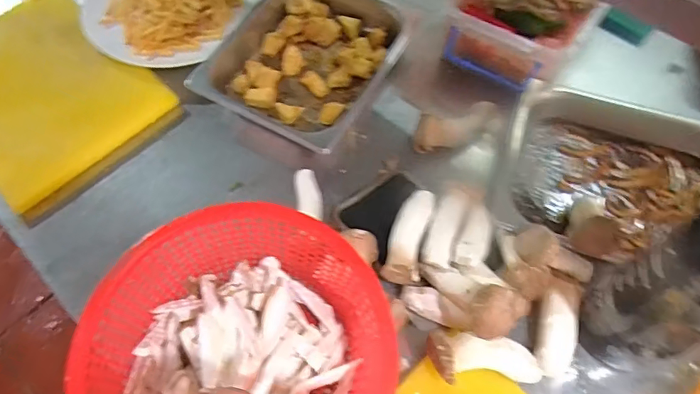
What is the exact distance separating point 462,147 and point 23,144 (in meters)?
0.692

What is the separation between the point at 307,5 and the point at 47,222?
57.2 cm

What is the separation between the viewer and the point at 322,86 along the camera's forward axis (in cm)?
81.9

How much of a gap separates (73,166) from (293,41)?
0.433 metres

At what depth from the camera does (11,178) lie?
0.718 metres

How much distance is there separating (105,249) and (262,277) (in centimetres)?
23.4

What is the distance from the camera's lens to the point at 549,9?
75.2 centimetres

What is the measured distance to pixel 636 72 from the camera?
35.23 inches

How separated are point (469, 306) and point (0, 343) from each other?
143.4 cm

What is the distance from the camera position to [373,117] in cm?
81.8

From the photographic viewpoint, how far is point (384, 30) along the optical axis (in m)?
0.871

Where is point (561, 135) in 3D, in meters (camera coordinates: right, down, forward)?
(0.321, -0.094, 0.781)

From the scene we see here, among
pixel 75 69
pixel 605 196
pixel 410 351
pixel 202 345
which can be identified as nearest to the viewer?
pixel 202 345

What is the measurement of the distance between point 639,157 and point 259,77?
0.596 m

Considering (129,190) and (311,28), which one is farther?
(311,28)

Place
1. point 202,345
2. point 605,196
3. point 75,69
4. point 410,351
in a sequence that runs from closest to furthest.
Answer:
1. point 202,345
2. point 410,351
3. point 605,196
4. point 75,69

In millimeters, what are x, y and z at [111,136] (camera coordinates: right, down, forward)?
(-413, -105, 827)

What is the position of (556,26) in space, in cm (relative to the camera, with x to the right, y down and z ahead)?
(30.8, -25.6, 76.3)

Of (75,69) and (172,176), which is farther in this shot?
(75,69)

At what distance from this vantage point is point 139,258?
0.577 meters

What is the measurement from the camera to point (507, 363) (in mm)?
595

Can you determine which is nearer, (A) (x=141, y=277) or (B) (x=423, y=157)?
(A) (x=141, y=277)

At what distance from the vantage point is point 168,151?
2.559 feet
